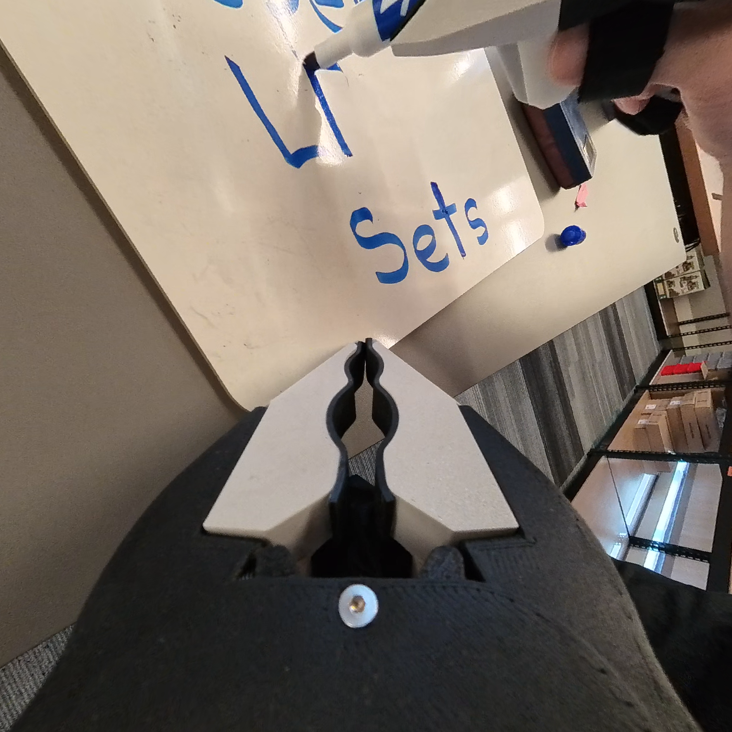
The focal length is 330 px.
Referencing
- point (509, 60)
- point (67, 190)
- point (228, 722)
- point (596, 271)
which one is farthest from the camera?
point (596, 271)

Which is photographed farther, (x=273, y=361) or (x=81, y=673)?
(x=273, y=361)

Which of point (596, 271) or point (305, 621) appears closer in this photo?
point (305, 621)

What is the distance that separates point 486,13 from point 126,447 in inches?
7.48

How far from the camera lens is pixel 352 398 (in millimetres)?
108

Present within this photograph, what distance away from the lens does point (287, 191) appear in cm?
14.7

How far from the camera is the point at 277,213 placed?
0.143 metres

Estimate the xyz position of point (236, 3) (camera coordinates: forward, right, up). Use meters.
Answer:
(0.145, -0.055, 0.153)

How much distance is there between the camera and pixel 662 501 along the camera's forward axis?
7.629 ft

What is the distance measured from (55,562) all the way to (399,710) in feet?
0.325

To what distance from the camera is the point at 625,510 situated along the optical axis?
2077mm

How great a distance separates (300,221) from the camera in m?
0.149

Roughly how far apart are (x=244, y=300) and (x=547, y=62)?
0.151 m

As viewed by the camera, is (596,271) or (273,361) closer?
(273,361)

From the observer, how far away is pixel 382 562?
0.138 metres

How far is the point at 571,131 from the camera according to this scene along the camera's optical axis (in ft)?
1.022

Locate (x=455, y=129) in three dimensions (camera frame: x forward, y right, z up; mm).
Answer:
(238, 63, 166)

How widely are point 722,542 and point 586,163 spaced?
165.8cm

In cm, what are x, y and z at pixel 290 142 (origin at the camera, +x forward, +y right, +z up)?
(15.2, -3.4, 9.9)

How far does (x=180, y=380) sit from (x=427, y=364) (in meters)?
0.123

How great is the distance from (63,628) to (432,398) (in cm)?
11.6

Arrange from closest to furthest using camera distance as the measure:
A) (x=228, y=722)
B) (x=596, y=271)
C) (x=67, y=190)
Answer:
(x=228, y=722), (x=67, y=190), (x=596, y=271)

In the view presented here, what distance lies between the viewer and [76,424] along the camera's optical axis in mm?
94
